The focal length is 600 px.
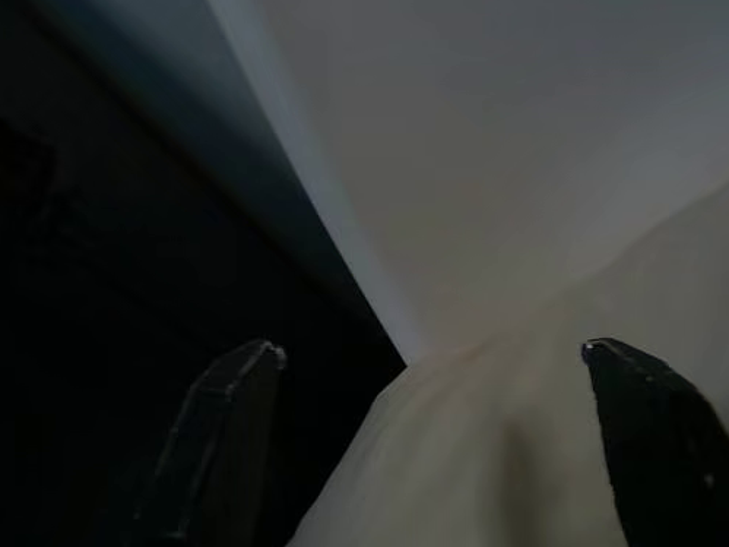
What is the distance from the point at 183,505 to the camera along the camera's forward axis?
6.9cm

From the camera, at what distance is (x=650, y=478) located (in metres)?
0.083

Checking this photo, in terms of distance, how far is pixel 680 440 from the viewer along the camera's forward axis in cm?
7.5

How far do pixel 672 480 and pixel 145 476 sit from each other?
0.223 ft

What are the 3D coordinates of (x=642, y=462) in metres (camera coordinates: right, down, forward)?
(0.041, 0.028, 0.086)

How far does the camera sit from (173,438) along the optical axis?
7.7 centimetres

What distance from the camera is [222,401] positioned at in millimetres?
81

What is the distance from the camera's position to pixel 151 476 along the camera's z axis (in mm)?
71

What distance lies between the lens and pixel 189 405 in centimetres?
8.1

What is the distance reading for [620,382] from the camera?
0.306ft

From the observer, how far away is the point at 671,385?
0.264 feet

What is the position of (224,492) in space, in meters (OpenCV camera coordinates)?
(-0.018, 0.029, 0.078)

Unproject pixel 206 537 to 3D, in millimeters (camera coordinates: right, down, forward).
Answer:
(-19, 32, 72)
